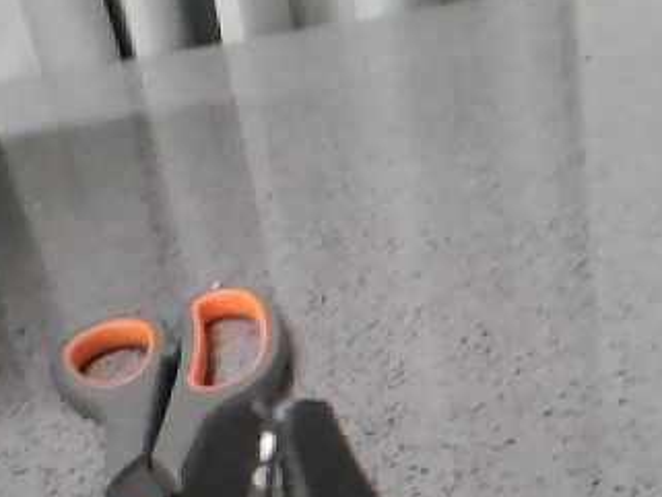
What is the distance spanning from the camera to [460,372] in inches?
12.20

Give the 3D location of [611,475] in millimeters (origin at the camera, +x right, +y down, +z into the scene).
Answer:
(70, 56, 260)

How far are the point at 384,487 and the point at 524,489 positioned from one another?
1.40 inches

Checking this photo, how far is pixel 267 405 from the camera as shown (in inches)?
11.95

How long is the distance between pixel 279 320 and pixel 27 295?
12.4 centimetres

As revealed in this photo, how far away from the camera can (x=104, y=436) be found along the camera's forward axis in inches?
12.09

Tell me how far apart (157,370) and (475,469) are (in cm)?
10.5

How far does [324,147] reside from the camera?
0.510 metres

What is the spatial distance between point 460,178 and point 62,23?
16.35 inches

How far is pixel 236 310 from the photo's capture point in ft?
1.169

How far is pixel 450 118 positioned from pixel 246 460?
44.0 cm

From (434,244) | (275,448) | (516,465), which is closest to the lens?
(275,448)

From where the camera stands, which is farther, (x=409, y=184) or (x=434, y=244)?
(x=409, y=184)

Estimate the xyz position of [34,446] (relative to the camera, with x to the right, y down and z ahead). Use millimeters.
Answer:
(-90, 60, 307)

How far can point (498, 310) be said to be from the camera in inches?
13.35

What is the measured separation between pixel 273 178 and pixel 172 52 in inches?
12.08

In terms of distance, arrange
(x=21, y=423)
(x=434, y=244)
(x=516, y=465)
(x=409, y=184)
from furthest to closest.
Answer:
(x=409, y=184)
(x=434, y=244)
(x=21, y=423)
(x=516, y=465)

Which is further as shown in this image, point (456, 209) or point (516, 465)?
point (456, 209)

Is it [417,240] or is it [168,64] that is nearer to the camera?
[417,240]

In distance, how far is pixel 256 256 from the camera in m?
0.405

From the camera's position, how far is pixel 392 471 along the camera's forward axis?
0.273 m

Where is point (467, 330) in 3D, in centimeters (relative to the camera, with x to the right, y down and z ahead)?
(4.4, 2.7, 33.1)

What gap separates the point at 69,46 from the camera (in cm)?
74.9
